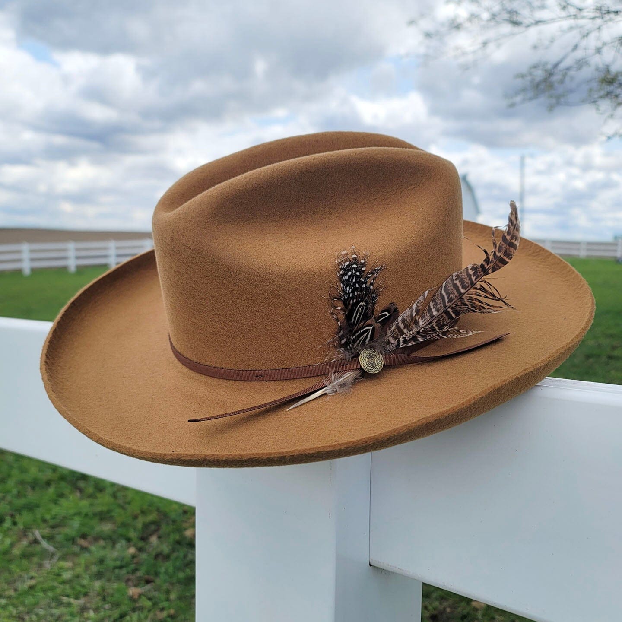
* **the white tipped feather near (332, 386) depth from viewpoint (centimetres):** 51
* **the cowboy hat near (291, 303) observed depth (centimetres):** 52
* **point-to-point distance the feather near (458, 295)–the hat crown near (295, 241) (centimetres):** 11
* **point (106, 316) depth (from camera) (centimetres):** 69
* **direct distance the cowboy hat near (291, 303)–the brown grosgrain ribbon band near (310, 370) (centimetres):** 4
